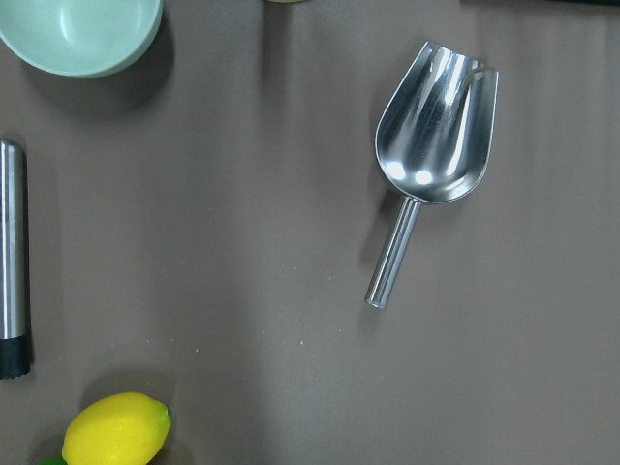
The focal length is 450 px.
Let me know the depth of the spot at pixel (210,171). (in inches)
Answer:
Approx. 16.0 in
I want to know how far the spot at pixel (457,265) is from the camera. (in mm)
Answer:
Approx. 419 mm
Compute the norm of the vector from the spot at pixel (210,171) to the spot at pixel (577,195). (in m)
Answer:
Approx. 0.341 m
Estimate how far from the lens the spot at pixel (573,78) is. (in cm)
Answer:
Approx. 41.2 cm
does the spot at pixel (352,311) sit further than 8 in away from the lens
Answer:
Yes
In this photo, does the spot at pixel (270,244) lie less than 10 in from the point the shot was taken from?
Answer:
No
